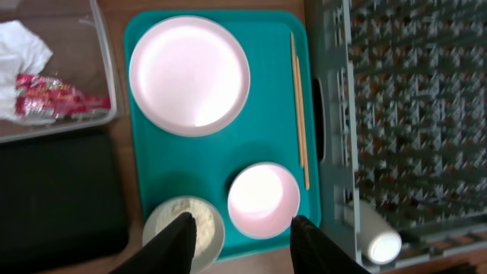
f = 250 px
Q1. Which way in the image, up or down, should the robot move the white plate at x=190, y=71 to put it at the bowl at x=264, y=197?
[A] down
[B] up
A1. [A] down

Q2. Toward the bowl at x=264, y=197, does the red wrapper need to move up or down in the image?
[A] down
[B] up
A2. [A] down

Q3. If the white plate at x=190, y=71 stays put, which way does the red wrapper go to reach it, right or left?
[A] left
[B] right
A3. [B] right

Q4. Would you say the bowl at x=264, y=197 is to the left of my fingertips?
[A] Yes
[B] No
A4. [B] No

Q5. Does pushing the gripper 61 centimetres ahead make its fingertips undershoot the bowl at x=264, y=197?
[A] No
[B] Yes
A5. [A] No

